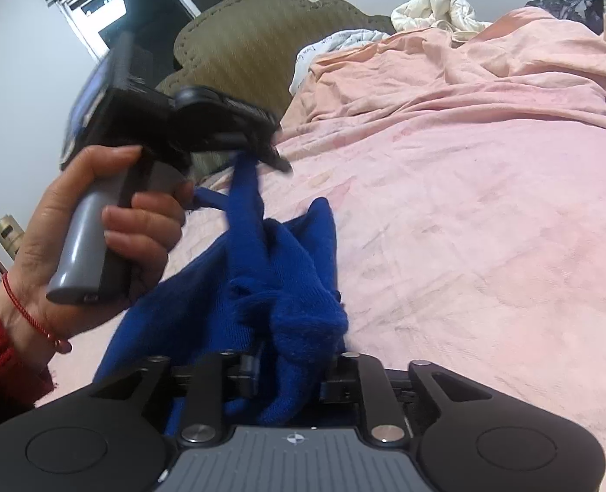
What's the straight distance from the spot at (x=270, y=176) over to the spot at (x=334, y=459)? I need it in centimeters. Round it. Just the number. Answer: 50
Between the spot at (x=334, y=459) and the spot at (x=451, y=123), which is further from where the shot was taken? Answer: spot at (x=451, y=123)
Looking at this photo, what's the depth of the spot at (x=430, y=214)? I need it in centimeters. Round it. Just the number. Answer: 19
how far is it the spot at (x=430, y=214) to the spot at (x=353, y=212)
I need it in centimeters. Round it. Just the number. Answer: 7
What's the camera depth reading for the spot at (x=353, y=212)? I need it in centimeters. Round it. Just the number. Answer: 25
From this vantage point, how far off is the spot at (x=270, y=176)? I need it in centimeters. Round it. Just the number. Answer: 52
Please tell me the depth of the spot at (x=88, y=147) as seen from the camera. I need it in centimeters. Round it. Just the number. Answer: 16
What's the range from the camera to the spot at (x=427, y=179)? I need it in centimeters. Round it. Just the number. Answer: 22
